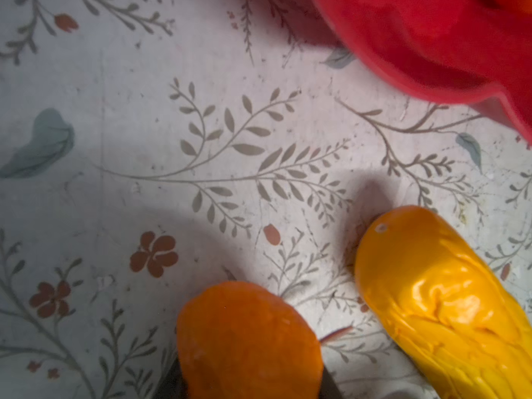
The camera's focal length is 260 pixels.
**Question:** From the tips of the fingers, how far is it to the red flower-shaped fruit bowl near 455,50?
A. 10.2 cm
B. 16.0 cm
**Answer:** B

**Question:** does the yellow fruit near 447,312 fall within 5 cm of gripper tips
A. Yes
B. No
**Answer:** B

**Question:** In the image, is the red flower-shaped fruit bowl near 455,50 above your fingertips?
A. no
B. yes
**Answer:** B

